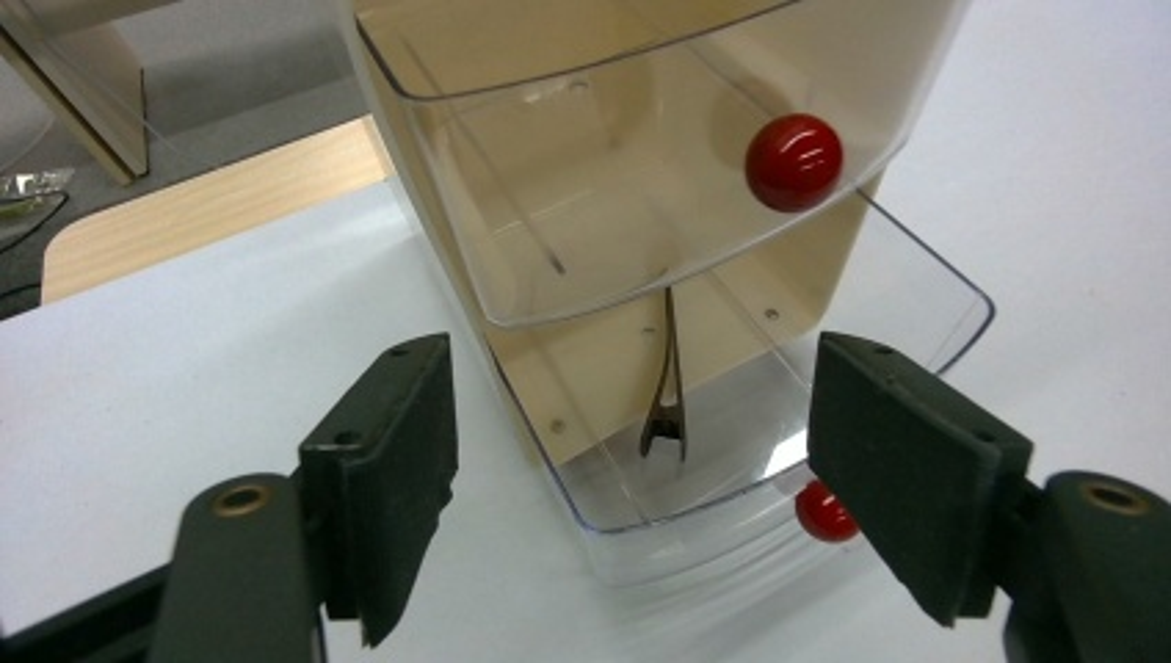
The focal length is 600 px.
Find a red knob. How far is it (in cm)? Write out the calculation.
Position in the image: (794, 147)
Endpoints: (794, 114), (794, 211)
Size in the image = 211 - 114 = 97 px
Actual size ≈ 1.7 cm
Depth = focal length × actual size / size in the image = 600 × 1.7 / 97 = 10.5 cm
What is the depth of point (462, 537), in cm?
21.6
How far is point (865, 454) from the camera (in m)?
0.08
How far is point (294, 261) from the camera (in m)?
0.30
